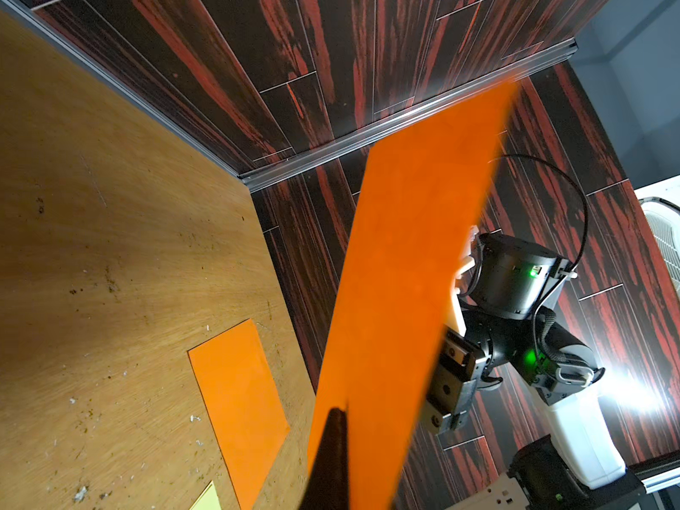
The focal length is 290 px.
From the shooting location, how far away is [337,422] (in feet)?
0.273

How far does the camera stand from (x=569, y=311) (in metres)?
0.738

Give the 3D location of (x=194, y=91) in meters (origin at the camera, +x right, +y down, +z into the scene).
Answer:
(-0.239, -0.252, 0.474)

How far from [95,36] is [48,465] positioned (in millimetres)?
422

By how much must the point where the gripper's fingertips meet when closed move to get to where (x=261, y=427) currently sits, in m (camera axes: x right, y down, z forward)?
(-0.121, 0.197, 0.342)

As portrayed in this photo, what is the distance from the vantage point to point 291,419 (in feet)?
1.810

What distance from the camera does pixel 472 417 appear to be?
747mm

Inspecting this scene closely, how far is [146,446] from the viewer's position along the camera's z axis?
0.819 ft

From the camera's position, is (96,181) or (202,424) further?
(202,424)

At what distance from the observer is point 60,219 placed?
0.246 meters

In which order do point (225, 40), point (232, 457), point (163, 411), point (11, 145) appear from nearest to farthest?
point (11, 145) < point (163, 411) < point (232, 457) < point (225, 40)

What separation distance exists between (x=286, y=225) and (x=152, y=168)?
0.427m

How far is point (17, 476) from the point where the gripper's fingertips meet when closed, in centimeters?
21.6

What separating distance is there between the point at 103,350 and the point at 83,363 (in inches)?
0.77

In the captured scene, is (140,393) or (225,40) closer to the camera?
(140,393)

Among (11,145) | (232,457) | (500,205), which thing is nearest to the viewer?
(11,145)

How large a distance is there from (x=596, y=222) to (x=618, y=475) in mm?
652

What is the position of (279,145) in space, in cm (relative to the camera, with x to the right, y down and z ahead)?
(-15.0, -25.6, 72.1)

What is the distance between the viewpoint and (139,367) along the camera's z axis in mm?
269

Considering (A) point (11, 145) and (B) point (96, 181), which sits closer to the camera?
(A) point (11, 145)

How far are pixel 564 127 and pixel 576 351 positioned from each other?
29.30 inches

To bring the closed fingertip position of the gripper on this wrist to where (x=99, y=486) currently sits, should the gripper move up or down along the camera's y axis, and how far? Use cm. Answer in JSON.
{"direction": "down", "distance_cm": 10.5}

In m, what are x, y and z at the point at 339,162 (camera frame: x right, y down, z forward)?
(0.001, -0.240, 0.804)

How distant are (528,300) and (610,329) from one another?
0.739 meters

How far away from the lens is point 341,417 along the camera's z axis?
0.087 m

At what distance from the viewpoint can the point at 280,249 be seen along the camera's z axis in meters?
0.803

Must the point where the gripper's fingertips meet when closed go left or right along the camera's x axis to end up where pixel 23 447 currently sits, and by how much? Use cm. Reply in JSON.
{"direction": "left", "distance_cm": 19.4}
